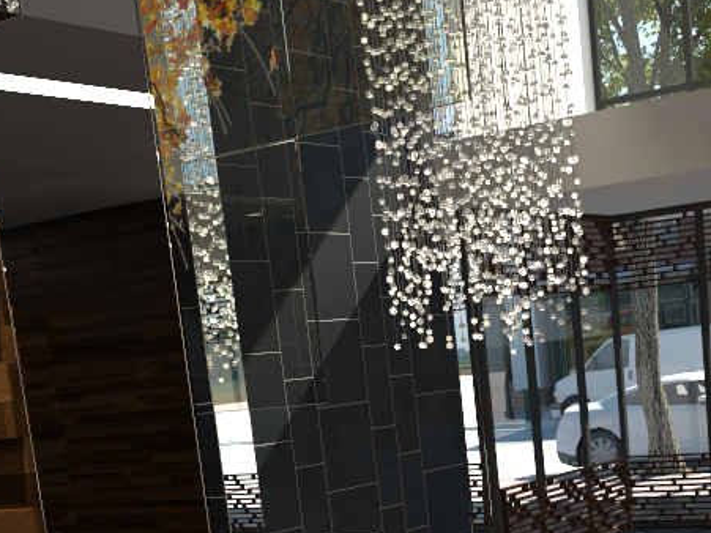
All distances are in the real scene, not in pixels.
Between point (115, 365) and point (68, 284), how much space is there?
13 cm

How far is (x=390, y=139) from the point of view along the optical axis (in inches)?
397

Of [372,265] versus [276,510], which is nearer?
[276,510]

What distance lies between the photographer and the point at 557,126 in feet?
33.5

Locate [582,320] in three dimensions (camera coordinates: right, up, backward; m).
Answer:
(1.97, -0.45, -12.03)

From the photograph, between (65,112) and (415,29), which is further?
(415,29)

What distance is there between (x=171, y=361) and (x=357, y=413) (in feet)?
24.3

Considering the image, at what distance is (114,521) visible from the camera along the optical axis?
1906 mm

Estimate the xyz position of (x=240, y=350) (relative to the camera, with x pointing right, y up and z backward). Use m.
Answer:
(-0.27, -0.19, -3.24)

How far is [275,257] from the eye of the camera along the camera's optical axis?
317cm

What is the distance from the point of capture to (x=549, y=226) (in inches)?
454

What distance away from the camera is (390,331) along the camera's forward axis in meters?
9.80

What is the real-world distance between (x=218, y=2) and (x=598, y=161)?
7.06 meters

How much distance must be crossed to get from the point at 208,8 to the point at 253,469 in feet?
18.1

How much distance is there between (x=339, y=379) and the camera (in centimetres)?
928

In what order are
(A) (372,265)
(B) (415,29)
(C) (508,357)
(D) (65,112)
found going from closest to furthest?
(D) (65,112) < (B) (415,29) < (A) (372,265) < (C) (508,357)

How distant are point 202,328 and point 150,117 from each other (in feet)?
4.20

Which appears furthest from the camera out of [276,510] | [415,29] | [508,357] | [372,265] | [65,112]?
[508,357]

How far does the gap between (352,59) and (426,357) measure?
7.17m

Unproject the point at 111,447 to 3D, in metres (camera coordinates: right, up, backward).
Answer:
(-0.34, -0.25, -1.92)

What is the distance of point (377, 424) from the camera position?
9548mm

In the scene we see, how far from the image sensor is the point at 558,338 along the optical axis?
11.7 meters

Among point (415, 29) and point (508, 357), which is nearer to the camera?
point (415, 29)
